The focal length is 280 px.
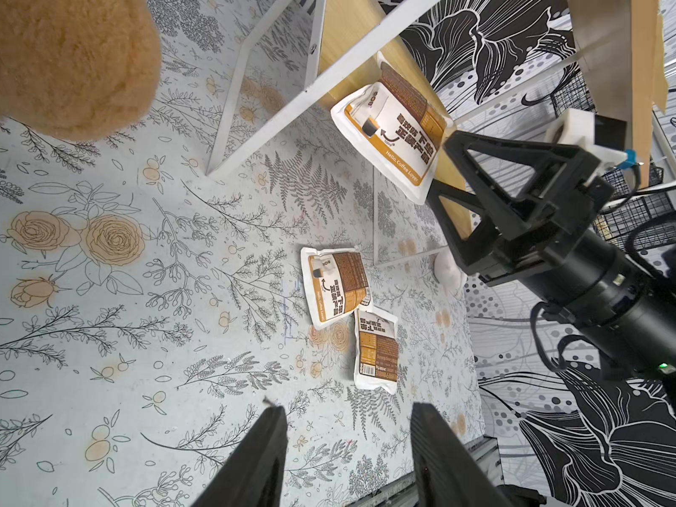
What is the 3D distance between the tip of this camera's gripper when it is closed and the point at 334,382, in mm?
285

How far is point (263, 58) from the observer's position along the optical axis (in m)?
0.41

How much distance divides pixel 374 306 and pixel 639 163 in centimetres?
32.7

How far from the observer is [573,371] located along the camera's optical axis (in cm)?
63.5

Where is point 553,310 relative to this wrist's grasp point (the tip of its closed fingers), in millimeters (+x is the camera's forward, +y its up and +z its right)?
(108, 12, 154)

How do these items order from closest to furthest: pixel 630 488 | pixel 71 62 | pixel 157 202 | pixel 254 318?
pixel 71 62 → pixel 157 202 → pixel 254 318 → pixel 630 488

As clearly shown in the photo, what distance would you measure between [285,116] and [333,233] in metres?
0.22

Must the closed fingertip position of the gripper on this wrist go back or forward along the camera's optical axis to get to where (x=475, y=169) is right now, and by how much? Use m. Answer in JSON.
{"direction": "forward", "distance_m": 0.094}

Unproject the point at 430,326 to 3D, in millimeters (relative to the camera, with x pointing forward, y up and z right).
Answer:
(584, -141, 192)

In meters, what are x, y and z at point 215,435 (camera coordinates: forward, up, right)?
(0.249, -0.148, -0.106)

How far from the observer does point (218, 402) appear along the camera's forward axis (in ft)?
0.84

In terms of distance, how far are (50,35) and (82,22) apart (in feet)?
0.06

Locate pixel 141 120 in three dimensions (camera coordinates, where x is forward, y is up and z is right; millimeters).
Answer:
(269, 115, -181)

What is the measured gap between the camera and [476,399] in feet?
2.17

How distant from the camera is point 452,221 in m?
0.26

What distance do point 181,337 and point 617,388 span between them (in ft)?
2.68

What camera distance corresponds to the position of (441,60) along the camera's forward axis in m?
0.62

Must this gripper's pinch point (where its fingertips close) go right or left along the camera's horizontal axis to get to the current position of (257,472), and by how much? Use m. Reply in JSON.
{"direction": "left", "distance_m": 0.023}

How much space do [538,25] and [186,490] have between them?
2.820 ft

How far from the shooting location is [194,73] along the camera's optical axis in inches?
12.66

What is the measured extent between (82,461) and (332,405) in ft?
0.76

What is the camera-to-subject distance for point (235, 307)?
0.29 meters

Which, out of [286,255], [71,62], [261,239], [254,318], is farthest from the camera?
[286,255]

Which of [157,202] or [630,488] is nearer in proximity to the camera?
[157,202]

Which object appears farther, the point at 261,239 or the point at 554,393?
the point at 554,393

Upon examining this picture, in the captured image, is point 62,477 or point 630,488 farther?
point 630,488

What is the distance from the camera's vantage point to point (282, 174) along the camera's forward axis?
1.248 ft
